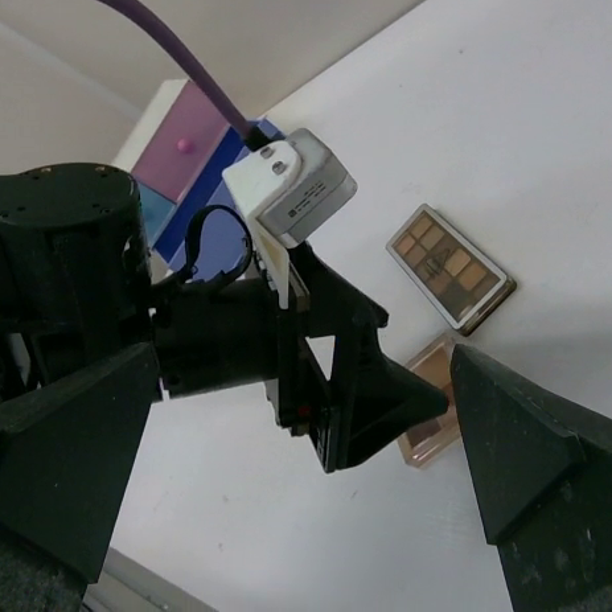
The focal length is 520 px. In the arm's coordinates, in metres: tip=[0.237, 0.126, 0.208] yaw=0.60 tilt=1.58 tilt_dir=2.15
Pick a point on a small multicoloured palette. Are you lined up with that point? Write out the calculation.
Small multicoloured palette: at (451, 271)
Where the gripper would land if lowered vertically: (605, 513)
Gap right in the image ≈ -0.046 m
Gap up in the image ≈ 0.186 m
Image right, in the arm's axes = (cos(yaw), sin(yaw)) = (cos(0.60), sin(0.60)) = (0.825, 0.565)
Image up, in the arm's axes = (-sin(yaw), cos(yaw)) = (-0.565, 0.825)
Move = gap right · image right + gap up · image up = -0.046 · (0.825, 0.565) + 0.186 · (-0.565, 0.825) = (-0.143, 0.127) m
New position = tip + move = (0.237, 0.126) + (-0.143, 0.127) = (0.094, 0.253) m
Length of the move = √((-0.143)² + 0.127²) = 0.191 m
Lined up (within 0.02 m)? 0.191 ≥ 0.02, so no
